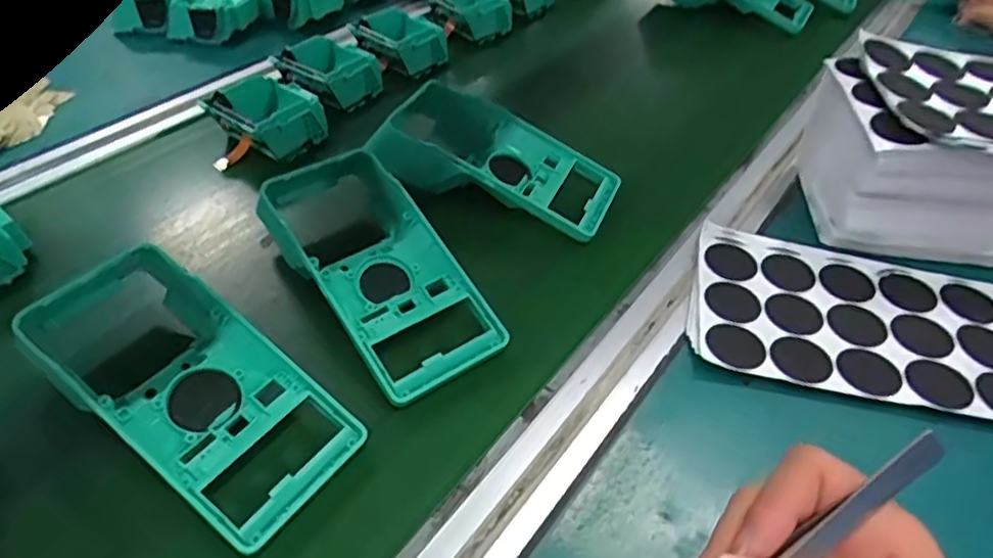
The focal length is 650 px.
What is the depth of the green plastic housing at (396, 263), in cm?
39.7
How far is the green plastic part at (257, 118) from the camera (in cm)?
53.6
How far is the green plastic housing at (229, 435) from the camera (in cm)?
33.5
